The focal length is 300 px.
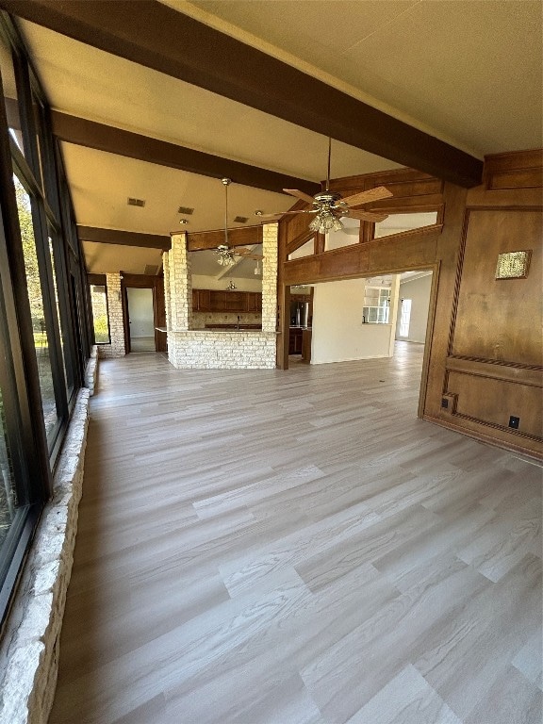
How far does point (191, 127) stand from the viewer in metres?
3.30

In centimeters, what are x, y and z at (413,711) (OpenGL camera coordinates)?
(51, -125, -107)

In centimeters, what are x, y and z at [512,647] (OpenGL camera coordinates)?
(104, -123, -129)

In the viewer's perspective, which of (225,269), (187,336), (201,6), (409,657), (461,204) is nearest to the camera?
(409,657)

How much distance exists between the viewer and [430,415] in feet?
12.7

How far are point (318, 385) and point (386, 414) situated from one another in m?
1.74

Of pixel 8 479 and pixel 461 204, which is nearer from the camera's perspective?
pixel 8 479

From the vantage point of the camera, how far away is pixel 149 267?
9.60 metres

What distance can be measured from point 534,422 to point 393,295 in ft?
21.3

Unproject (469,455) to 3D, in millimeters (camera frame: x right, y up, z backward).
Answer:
(1985, -938, -2990)

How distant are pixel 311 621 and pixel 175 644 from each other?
1.96 ft

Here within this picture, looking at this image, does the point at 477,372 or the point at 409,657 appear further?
the point at 477,372

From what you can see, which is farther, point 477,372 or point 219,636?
point 477,372

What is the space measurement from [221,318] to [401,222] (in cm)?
668

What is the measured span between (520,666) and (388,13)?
3.17 metres

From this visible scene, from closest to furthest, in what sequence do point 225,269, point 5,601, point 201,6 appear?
point 5,601
point 201,6
point 225,269

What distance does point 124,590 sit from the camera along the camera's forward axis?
150 centimetres

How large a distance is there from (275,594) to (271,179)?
484 cm

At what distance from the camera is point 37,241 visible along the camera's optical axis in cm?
235

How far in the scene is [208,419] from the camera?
3826 millimetres

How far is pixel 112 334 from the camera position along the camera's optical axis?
31.1 feet

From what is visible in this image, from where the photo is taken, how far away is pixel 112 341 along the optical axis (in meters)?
9.52

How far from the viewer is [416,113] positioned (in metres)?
2.45
